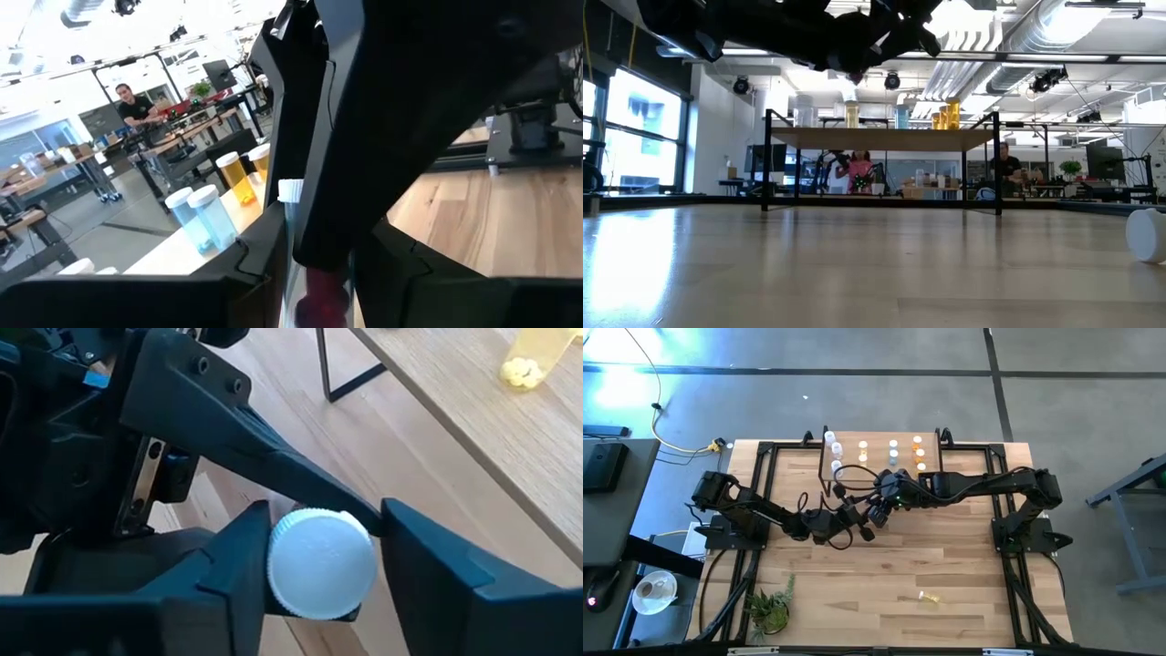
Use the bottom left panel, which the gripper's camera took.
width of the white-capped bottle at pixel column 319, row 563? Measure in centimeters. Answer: I'd say 2.5 centimeters.
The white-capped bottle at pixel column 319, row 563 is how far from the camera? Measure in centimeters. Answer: The white-capped bottle at pixel column 319, row 563 sits about 8.8 centimeters away.
